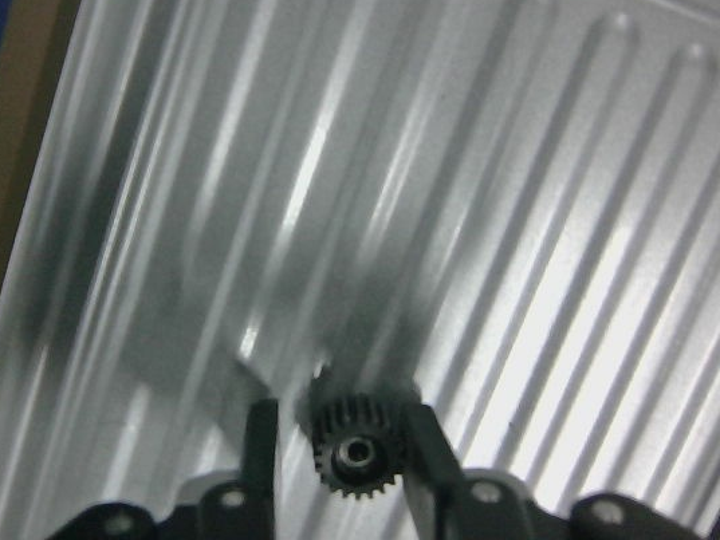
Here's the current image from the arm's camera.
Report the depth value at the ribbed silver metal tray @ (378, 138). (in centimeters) 14.4
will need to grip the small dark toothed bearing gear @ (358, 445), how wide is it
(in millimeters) 20
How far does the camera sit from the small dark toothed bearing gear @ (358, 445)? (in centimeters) 14.6
